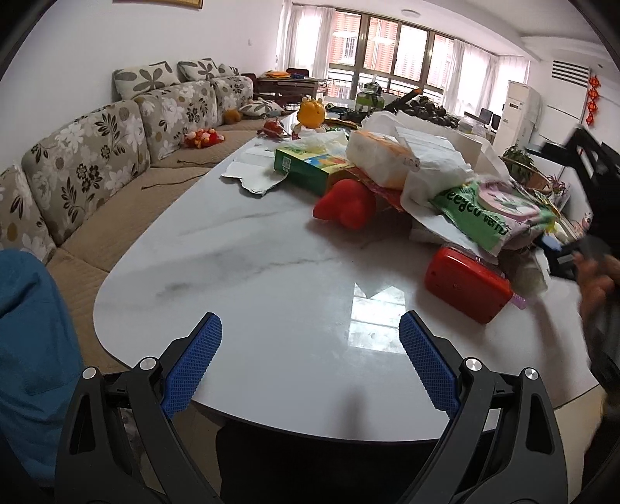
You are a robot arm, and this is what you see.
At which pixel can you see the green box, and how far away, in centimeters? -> (310, 167), 24.8cm
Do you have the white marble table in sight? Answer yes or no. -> yes
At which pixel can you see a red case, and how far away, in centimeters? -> (465, 287), 15.0cm
